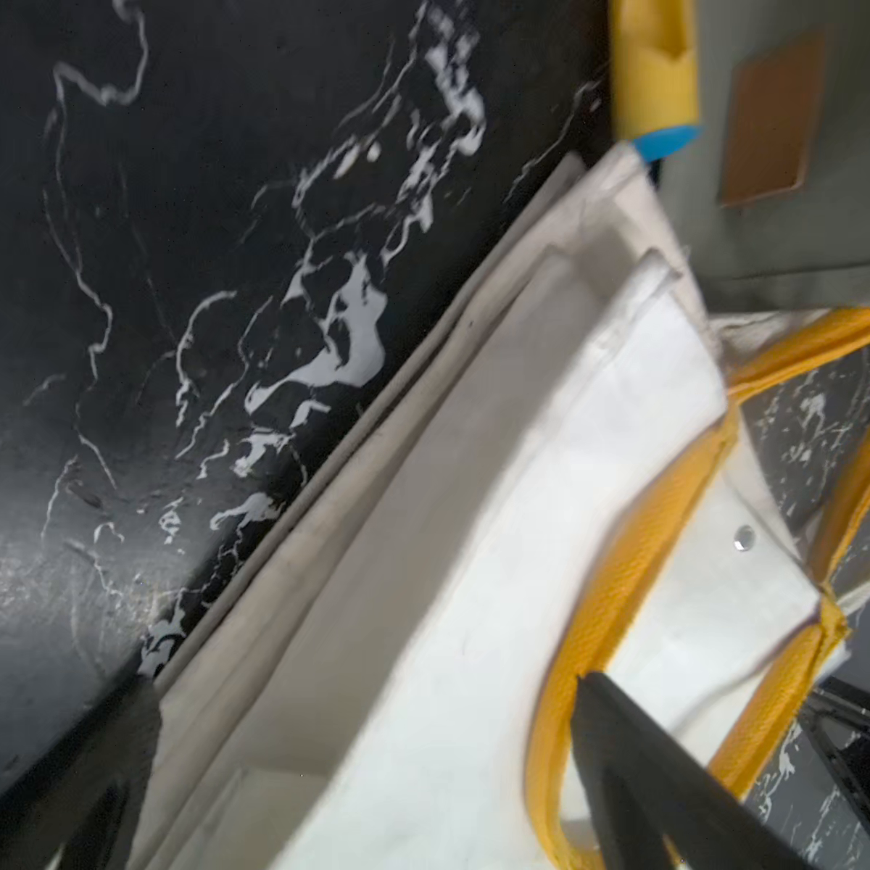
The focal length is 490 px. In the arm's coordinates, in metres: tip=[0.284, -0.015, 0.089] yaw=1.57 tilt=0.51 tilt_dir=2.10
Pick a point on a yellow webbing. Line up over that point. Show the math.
Yellow webbing: at (845, 330)
Going straight down, the gripper lands at: (271, 538)
Offset right in the image ≈ 0.226 m
Offset up in the image ≈ 0.061 m
Image right, in the arm's axes = (cos(yaw), sin(yaw)) = (cos(1.57), sin(1.57)) = (0.001, 1.000)
Image up, in the arm's axes = (-sin(yaw), cos(yaw)) = (-1.000, 0.001)
Move = offset right · image right + offset up · image up = 0.226 · (0.001, 1.000) + 0.061 · (-1.000, 0.001) = (-0.061, 0.226) m
Target = tip + move = (0.284, -0.015) + (-0.061, 0.226) = (0.223, 0.211) m
Distance to move = √((-0.061)² + 0.226²) = 0.234 m
Already lined up (within 0.02 m)? 0.234 ≥ 0.02, so no
